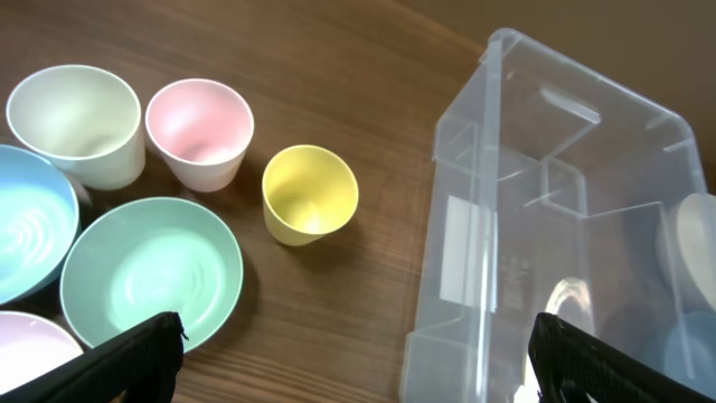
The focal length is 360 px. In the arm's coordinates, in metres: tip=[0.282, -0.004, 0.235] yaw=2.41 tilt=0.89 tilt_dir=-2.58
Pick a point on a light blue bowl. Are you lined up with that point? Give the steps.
Light blue bowl: at (38, 197)
Where the gripper would land if it went straight down: (263, 343)
Gap right in the picture: about -0.191 m
Gap up in the picture: about 0.108 m
Picture right, in the arm's axes = (cos(yaw), sin(yaw)) = (cos(2.41), sin(2.41)) = (-0.744, 0.668)
Picture up, in the arm's axes = (-sin(yaw), cos(yaw)) = (-0.668, -0.744)
Move = gap right * picture right + gap up * picture up = -0.191 * (-0.744, 0.668) + 0.108 * (-0.668, -0.744) = (0.070, -0.208) m
Goal = tip + move = (0.282, -0.004) + (0.070, -0.208) = (0.352, -0.212) m
Length of the move = sqrt(0.070^2 + (-0.208)^2) = 0.219 m
Lined up (within 0.02 m)? 0.219 >= 0.02, so no
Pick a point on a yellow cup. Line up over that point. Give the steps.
Yellow cup: at (309, 185)
Where the gripper would land if it went straight down: (263, 343)
Gap right in the picture: about 0.027 m
Gap up in the picture: about 0.142 m
Picture right, in the arm's axes = (cos(yaw), sin(yaw)) = (cos(2.41), sin(2.41)) = (-0.744, 0.668)
Picture up, in the arm's axes = (-sin(yaw), cos(yaw)) = (-0.668, -0.744)
Move = gap right * picture right + gap up * picture up = 0.027 * (-0.744, 0.668) + 0.142 * (-0.668, -0.744) = (-0.115, -0.088) m
Goal = tip + move = (0.282, -0.004) + (-0.115, -0.088) = (0.167, -0.092) m
Length of the move = sqrt((-0.115)^2 + (-0.088)^2) = 0.145 m
Lined up before the move (within 0.02 m)? 0.145 >= 0.02, so no
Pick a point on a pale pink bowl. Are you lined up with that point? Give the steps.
Pale pink bowl: at (38, 346)
Where the gripper would land if it went straight down: (263, 343)
Gap right in the picture: about -0.156 m
Gap up in the picture: about -0.004 m
Picture right, in the arm's axes = (cos(yaw), sin(yaw)) = (cos(2.41), sin(2.41)) = (-0.744, 0.668)
Picture up, in the arm's axes = (-sin(yaw), cos(yaw)) = (-0.668, -0.744)
Move = gap right * picture right + gap up * picture up = -0.156 * (-0.744, 0.668) + (-0.004) * (-0.668, -0.744) = (0.119, -0.101) m
Goal = tip + move = (0.282, -0.004) + (0.119, -0.101) = (0.401, -0.105) m
Length of the move = sqrt(0.119^2 + (-0.101)^2) = 0.156 m
Lined up (within 0.02 m)? 0.156 >= 0.02, so no
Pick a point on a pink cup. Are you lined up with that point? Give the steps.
Pink cup: at (199, 118)
Where the gripper would land if it went straight down: (263, 343)
Gap right in the picture: about -0.078 m
Gap up in the picture: about 0.184 m
Picture right, in the arm's axes = (cos(yaw), sin(yaw)) = (cos(2.41), sin(2.41)) = (-0.744, 0.668)
Picture up, in the arm's axes = (-sin(yaw), cos(yaw)) = (-0.668, -0.744)
Move = gap right * picture right + gap up * picture up = -0.078 * (-0.744, 0.668) + 0.184 * (-0.668, -0.744) = (-0.065, -0.189) m
Goal = tip + move = (0.282, -0.004) + (-0.065, -0.189) = (0.217, -0.193) m
Length of the move = sqrt((-0.065)^2 + (-0.189)^2) = 0.200 m
Lined up (within 0.02 m)? 0.200 >= 0.02, so no
